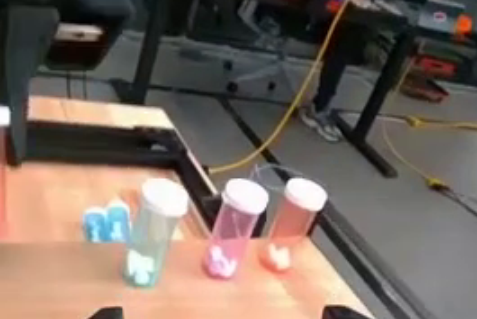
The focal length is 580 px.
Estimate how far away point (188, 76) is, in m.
3.407
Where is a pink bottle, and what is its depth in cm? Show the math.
Position in the image: (243, 195)
Edges: (210, 276), (251, 182)
Span in pixels = √((251 − 210)² + (276 − 182)²) = 103 px
Physical span ≈ 6.7 cm
Distance = focal length × physical span ÷ span in pixels = 580 × 6.7 ÷ 103 = 37.7 cm
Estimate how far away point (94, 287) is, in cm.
33.7
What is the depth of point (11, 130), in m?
0.287
